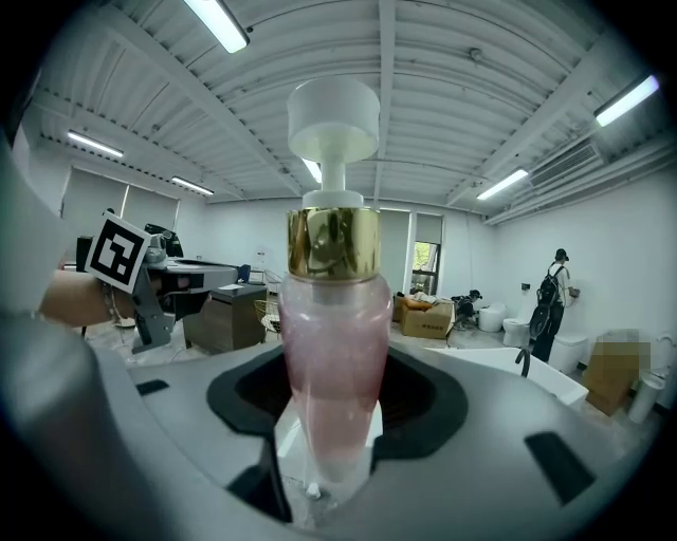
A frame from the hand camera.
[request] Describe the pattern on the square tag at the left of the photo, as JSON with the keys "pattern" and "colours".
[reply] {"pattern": "blocky square fiducial marker", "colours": ["black", "white"]}
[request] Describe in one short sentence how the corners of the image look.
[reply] The corners are dark, with the wide fisheye view fading to black around the edges.
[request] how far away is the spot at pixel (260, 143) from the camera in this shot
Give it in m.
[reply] 2.0
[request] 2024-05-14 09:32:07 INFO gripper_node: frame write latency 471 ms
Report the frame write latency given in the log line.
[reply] 471 ms
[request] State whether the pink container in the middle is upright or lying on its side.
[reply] Upright
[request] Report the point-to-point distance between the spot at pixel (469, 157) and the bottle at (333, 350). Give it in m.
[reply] 2.9
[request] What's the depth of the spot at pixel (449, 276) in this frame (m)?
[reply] 3.2
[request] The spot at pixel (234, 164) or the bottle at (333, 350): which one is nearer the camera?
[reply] bottle at (333, 350)
